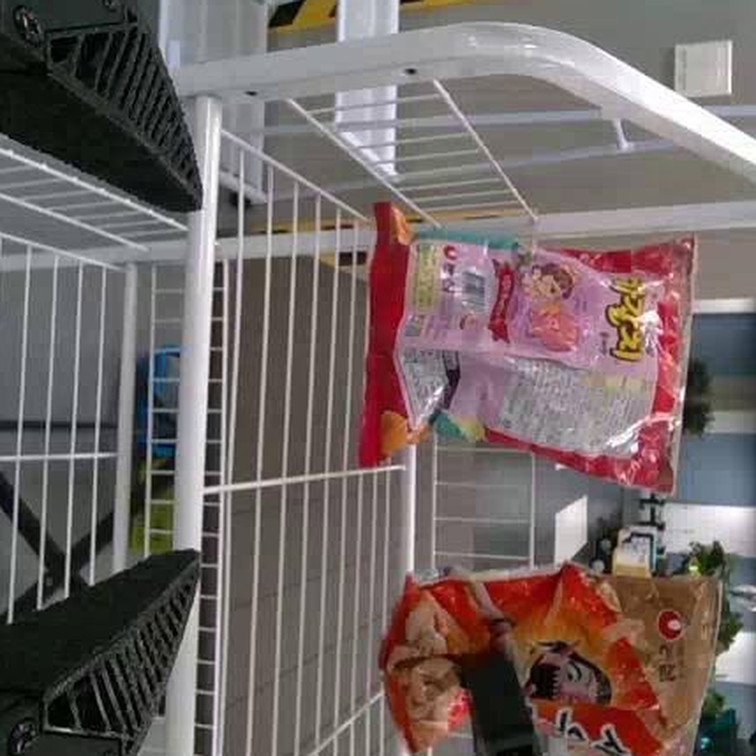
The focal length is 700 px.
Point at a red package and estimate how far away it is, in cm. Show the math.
Position in the image: (610, 654)
Endpoints: (387, 638), (706, 688)
Size in the image = sqrt((706 - 387)^2 + (688 - 638)^2) = 323 px
Actual size: about 18.2 cm
Depth = focal length * actual size / size in the image = 700 * 18.2 / 323 = 39.4 cm
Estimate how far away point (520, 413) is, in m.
0.448
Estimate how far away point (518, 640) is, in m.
0.391
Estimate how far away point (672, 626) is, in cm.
37.0
